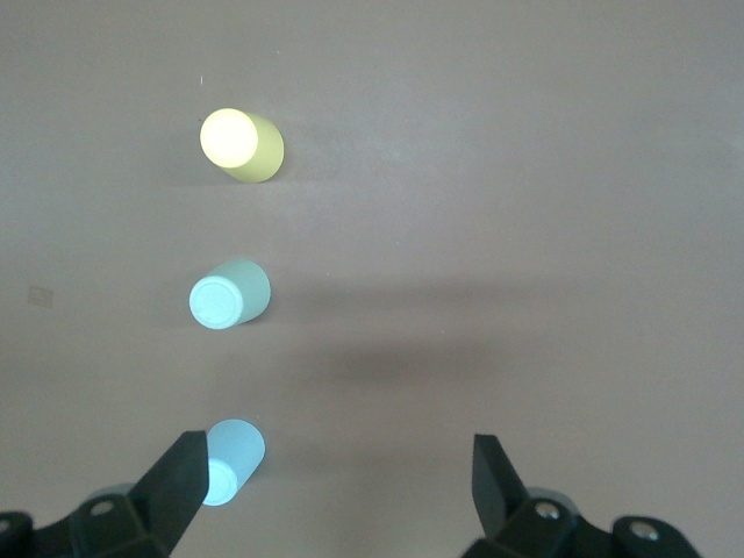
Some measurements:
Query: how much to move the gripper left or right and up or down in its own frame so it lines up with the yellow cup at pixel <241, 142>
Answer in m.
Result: Left by 0.116 meters and up by 0.162 meters
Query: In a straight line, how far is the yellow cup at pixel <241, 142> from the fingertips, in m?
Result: Around 0.355 meters
